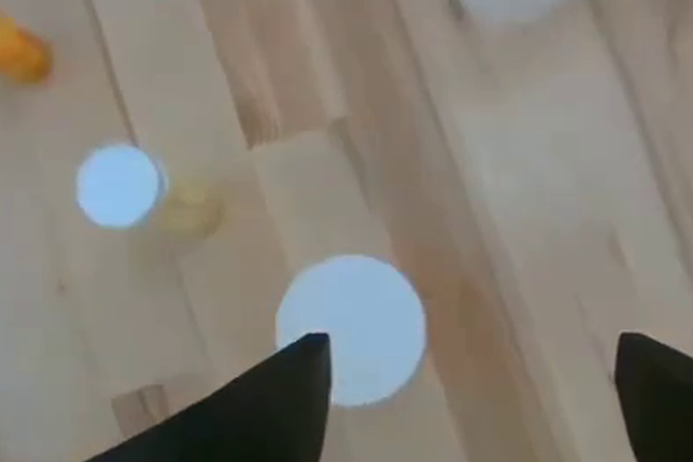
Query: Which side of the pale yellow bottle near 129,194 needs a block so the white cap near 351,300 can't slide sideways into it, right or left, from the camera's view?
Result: right
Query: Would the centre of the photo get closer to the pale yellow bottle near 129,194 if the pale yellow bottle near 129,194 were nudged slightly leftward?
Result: no
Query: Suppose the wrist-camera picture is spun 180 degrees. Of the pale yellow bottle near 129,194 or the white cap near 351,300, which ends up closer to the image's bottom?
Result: the pale yellow bottle
